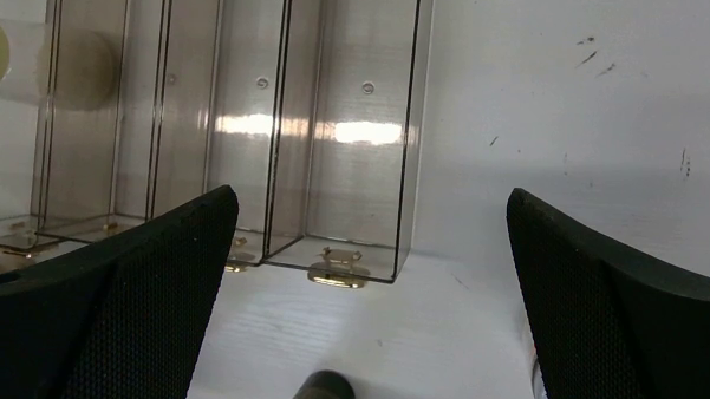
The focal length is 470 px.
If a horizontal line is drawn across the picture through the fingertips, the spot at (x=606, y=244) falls below it.
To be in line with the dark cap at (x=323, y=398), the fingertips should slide 3.7 cm to the left.
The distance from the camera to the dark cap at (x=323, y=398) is 30.3 cm.
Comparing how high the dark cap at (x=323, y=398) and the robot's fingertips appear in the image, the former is lower.
